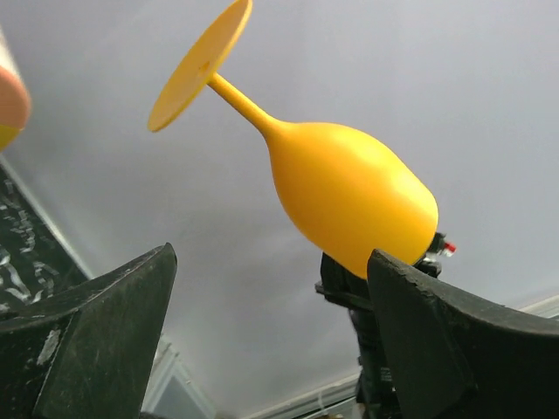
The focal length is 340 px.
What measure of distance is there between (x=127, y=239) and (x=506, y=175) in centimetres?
67.5

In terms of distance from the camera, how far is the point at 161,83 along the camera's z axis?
0.566 metres

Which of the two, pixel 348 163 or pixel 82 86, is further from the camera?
pixel 82 86

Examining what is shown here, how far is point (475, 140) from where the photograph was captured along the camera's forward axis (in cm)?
52.6

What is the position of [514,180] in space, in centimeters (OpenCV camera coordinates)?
(38.7, -5.1, 54.1)

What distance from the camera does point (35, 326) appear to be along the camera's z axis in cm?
6.5

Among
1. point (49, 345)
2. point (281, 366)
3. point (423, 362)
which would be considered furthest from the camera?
point (281, 366)

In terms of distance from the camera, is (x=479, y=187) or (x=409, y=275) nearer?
(x=409, y=275)

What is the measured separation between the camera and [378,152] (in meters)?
0.192

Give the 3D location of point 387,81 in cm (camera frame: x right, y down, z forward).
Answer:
(17.2, -19.7, 51.4)

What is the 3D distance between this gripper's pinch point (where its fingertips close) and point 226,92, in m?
0.086

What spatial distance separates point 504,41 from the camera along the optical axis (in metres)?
0.479

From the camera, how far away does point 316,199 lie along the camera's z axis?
18.4 centimetres

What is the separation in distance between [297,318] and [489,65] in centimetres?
53.3

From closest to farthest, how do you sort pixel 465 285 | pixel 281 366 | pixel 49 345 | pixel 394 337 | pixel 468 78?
pixel 49 345 < pixel 394 337 < pixel 468 78 < pixel 465 285 < pixel 281 366

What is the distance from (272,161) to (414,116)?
0.415m

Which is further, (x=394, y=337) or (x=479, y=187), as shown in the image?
(x=479, y=187)

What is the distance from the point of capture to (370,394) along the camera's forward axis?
1.183ft

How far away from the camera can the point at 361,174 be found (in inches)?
7.19

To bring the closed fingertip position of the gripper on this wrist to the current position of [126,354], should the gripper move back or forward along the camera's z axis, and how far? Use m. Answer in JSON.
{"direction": "back", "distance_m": 0.048}

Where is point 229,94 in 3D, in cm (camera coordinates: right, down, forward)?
(-2.2, -6.0, 17.4)

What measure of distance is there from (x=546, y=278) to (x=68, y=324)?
754 mm

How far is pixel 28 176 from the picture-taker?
0.635 metres

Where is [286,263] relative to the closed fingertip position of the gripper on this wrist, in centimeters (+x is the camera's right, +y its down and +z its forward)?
(2.6, 7.7, 48.9)

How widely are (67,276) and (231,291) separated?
0.296 m

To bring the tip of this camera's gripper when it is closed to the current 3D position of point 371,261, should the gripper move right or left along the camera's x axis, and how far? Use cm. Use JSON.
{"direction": "right", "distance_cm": 4.2}

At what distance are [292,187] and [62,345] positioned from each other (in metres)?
0.135
